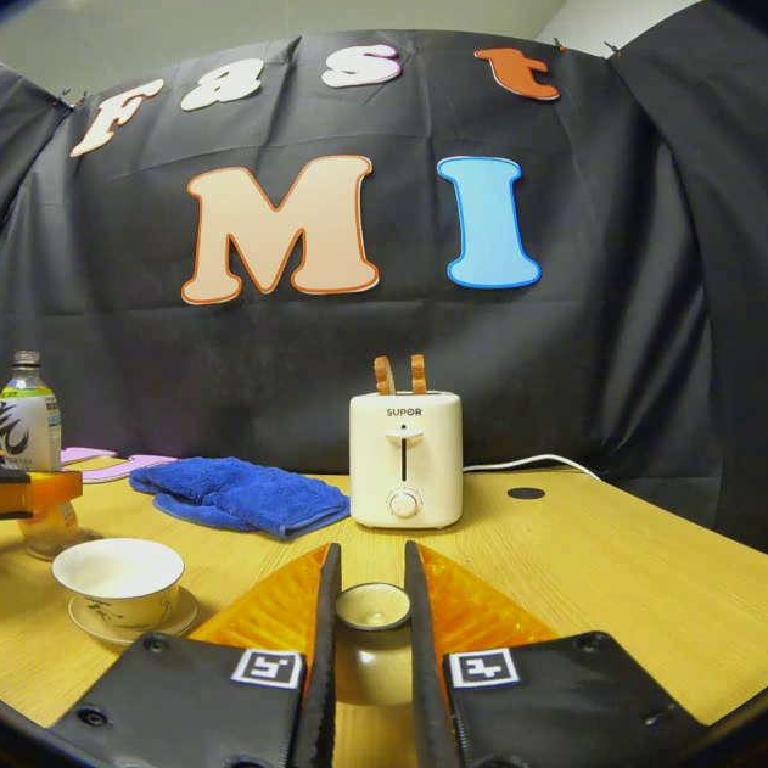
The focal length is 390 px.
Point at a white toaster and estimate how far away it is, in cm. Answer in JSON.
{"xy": [405, 425], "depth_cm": 42.5}
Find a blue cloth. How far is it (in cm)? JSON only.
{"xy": [222, 492], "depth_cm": 49.4}
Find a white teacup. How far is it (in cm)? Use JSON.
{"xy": [118, 573], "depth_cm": 19.9}
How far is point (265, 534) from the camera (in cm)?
42.0
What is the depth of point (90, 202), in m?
0.760
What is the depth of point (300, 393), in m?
0.753
